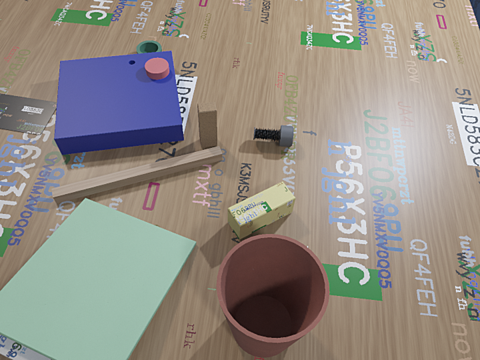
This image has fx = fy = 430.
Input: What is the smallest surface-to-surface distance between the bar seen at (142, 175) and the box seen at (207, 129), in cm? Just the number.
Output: 1.0
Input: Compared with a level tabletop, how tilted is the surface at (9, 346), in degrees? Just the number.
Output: 0
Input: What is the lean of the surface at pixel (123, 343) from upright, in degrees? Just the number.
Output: 80
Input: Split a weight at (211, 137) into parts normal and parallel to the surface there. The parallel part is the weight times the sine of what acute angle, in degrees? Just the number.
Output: 90
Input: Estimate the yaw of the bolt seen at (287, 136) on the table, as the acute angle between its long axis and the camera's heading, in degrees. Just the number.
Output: 88
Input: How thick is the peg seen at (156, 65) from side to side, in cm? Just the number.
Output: 2.9
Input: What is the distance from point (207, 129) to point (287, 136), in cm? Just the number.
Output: 9.0
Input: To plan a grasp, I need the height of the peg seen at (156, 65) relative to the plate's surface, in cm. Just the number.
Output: 1.0
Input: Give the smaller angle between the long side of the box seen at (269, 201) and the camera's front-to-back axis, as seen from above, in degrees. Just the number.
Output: 57
